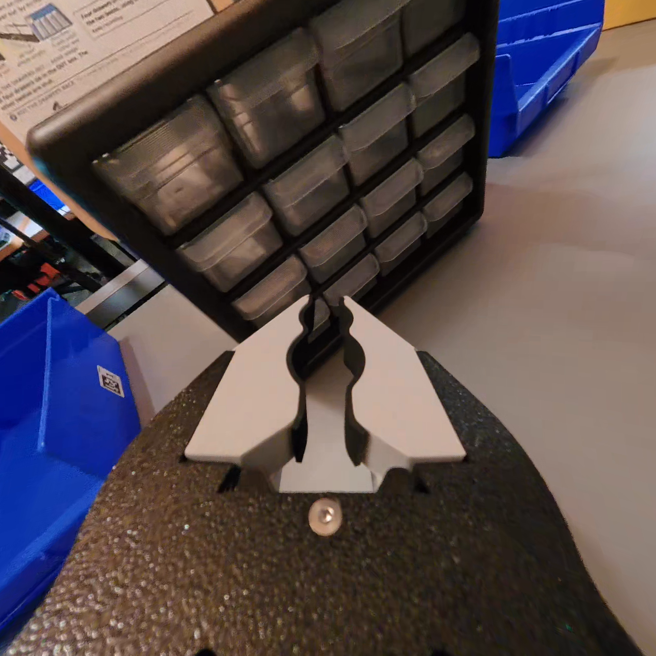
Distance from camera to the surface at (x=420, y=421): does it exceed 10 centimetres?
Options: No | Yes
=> No
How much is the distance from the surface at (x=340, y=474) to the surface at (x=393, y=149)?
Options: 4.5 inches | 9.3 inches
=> 9.3 inches
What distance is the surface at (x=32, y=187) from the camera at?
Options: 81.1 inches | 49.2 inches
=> 49.2 inches
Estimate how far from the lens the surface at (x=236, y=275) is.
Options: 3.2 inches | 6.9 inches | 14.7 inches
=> 6.9 inches
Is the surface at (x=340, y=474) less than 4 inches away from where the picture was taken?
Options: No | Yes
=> No
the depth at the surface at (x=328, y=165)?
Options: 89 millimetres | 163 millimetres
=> 163 millimetres
